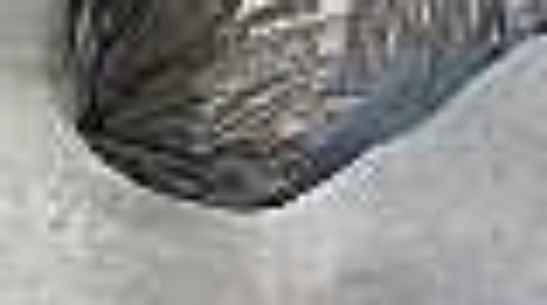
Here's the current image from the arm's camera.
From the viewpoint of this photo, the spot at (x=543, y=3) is 17.1 inches away.
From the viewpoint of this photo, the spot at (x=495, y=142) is 28.6 inches away.
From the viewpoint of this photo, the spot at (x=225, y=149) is 15.1 inches away.
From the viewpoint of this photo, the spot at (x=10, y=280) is 21.5 inches away.
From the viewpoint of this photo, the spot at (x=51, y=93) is 21.1 inches away.
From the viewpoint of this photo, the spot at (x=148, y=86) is 14.9 inches away.
